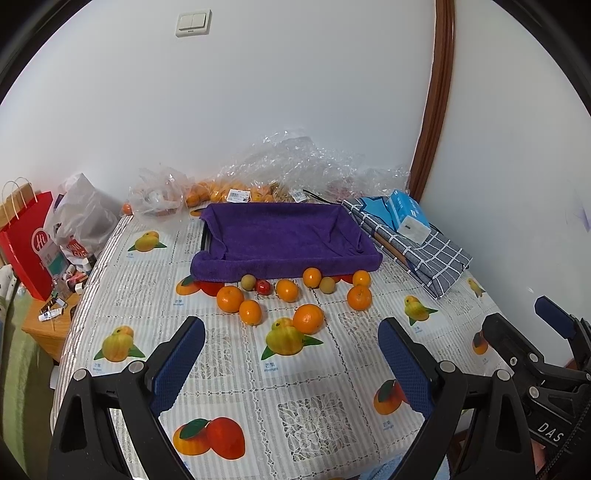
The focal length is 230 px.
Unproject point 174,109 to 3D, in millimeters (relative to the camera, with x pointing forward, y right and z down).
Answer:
(451, -312, -390)

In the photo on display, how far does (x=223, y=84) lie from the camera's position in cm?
44.8

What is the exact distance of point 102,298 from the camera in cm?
28.0

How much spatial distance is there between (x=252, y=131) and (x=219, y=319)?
1.641 feet

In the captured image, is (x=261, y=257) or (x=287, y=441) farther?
(x=261, y=257)

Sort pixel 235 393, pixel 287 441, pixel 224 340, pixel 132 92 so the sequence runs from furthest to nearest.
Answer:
pixel 132 92, pixel 224 340, pixel 235 393, pixel 287 441

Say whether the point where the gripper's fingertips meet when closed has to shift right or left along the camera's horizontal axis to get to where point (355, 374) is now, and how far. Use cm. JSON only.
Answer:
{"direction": "right", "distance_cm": 8.3}

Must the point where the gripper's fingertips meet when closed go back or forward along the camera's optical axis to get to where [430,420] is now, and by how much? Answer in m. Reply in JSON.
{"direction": "back", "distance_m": 0.087}

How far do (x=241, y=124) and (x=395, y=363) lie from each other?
2.070ft

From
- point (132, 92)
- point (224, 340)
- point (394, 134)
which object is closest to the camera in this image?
point (224, 340)

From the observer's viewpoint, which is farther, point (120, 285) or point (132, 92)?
point (132, 92)

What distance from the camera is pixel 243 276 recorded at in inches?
13.89

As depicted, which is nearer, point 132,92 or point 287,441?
point 287,441

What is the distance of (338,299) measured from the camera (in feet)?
1.202

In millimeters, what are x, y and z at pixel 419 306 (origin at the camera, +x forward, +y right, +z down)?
(368, 238, 94)

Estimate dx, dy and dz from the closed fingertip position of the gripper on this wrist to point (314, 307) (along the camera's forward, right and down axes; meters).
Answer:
(0.170, 0.032, 0.035)

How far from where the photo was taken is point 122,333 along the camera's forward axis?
247 mm

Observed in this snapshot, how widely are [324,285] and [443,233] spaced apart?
1.949 ft

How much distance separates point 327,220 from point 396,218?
0.185 m

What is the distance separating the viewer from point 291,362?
267 millimetres

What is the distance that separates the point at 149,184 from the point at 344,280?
1.421ft

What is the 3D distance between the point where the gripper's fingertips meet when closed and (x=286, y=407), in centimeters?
16.7

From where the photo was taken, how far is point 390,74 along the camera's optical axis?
1.633ft

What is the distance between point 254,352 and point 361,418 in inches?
6.37

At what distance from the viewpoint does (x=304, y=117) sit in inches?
22.07

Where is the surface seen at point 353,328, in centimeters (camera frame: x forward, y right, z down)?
(32.1, 9.3, 10.8)

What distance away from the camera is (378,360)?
0.914 feet
